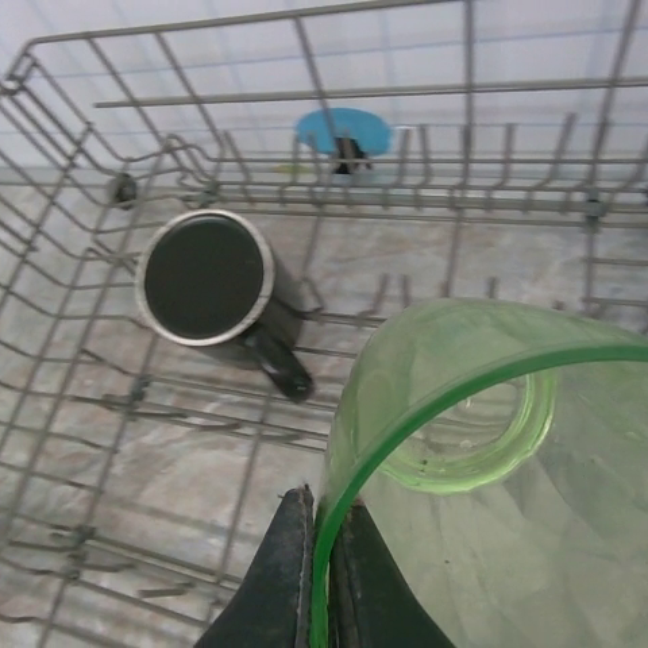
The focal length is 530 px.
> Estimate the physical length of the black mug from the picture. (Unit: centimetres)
11.3cm.
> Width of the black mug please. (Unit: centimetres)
6.9cm.
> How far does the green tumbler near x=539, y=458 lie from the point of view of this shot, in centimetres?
15.8cm.
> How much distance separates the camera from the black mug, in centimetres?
29.6cm.
